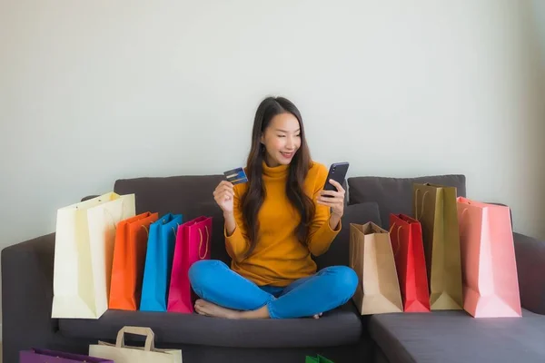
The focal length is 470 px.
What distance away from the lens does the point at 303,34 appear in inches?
87.0

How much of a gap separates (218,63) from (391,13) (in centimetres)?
84

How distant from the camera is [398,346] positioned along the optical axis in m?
1.27

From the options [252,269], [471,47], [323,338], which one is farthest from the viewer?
[471,47]

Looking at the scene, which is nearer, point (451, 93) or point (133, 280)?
point (133, 280)

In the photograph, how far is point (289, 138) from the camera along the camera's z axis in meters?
1.70

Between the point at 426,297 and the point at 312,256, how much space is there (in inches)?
19.5

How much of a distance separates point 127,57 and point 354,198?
126 centimetres

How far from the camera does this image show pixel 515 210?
2254 millimetres

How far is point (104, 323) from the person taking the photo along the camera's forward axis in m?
1.54

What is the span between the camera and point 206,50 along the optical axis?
2.24m

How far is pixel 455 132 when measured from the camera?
2236 mm

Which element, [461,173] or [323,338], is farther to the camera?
[461,173]

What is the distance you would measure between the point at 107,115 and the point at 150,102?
22cm

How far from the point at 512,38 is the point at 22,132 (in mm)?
2385

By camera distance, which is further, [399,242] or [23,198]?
[23,198]

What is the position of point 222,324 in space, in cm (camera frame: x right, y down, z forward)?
(-16, 45, 149)

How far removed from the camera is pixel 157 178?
2.11 metres

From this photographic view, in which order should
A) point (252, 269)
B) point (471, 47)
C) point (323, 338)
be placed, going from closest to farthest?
point (323, 338)
point (252, 269)
point (471, 47)

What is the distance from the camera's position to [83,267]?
157cm

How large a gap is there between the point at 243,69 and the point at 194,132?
1.25ft

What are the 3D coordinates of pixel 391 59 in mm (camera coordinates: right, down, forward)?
(554, -571, 2209)

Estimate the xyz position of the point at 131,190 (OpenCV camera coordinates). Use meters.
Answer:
(-0.62, 0.04, 2.07)
